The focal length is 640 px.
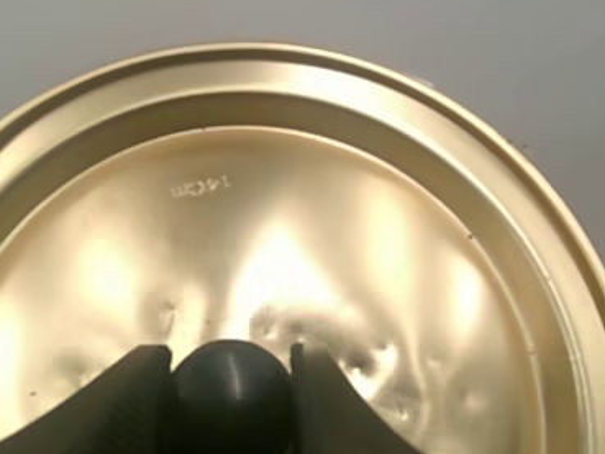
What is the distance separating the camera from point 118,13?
0.918 feet

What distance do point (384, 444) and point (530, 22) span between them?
0.314 m

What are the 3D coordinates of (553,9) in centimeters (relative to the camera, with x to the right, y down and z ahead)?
(13.5, -11.8, 34.0)

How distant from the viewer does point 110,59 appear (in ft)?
0.946

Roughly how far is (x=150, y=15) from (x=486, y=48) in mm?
177

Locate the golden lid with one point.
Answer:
(254, 215)

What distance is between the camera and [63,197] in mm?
155

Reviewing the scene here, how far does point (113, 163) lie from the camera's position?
0.518 ft

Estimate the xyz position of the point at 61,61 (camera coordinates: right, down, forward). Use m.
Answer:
(-0.108, -0.074, 0.283)

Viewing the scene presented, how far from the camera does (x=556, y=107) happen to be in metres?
0.374

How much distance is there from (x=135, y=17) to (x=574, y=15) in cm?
23.4

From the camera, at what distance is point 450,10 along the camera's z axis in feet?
1.061

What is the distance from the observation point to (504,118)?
14.46 inches

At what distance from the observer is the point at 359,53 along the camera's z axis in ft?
1.054
